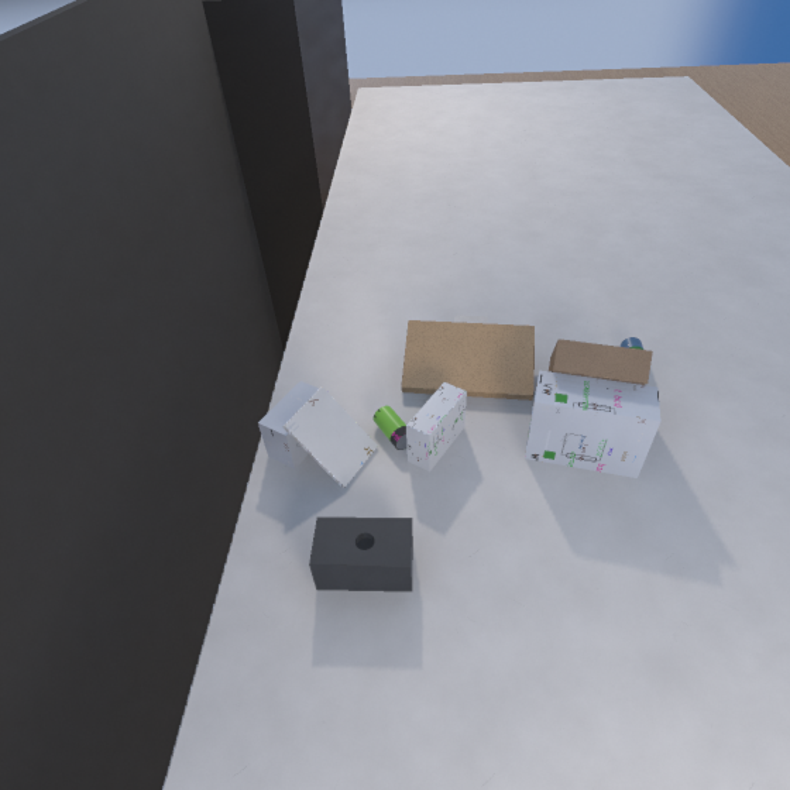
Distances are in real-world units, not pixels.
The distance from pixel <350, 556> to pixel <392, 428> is 18 centimeters.
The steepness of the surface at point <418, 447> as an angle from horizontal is 90 deg.
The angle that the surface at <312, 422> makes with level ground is 42 deg.
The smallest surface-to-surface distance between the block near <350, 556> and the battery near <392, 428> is 11 centimeters.
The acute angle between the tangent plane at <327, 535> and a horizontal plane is 0 deg.
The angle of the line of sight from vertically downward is 46 deg.
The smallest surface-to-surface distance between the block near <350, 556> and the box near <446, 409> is 9 centimeters.
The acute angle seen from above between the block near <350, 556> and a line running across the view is 2 deg.
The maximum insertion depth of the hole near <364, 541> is 1 centimeter.
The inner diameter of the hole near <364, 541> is 2 centimeters.
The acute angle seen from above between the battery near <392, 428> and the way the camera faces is 29 deg.
